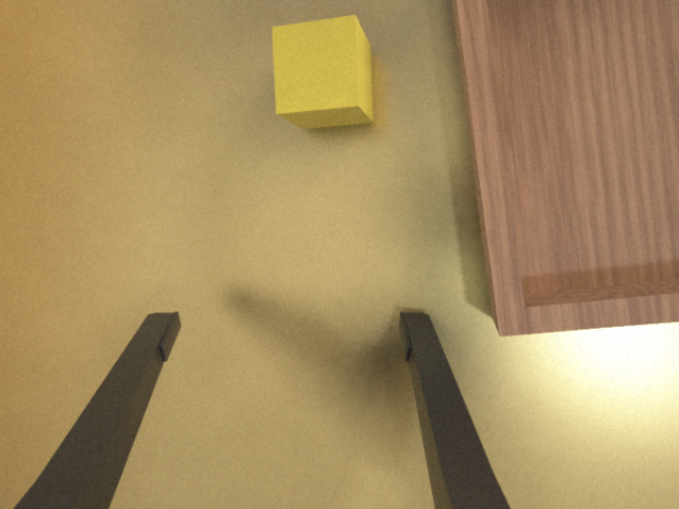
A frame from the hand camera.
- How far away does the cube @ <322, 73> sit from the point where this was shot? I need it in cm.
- The cube @ <322, 73> is at a depth of 11.9 cm.
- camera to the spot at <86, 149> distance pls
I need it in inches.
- The range from the camera to the spot at <86, 149> is 6.4 in.
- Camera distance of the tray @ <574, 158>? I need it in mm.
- The depth of the tray @ <574, 158> is 125 mm.
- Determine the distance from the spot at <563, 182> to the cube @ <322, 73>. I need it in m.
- The spot at <563, 182> and the cube @ <322, 73> sit about 0.071 m from each other.
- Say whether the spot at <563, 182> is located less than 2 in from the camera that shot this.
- No
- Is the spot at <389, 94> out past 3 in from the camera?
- Yes
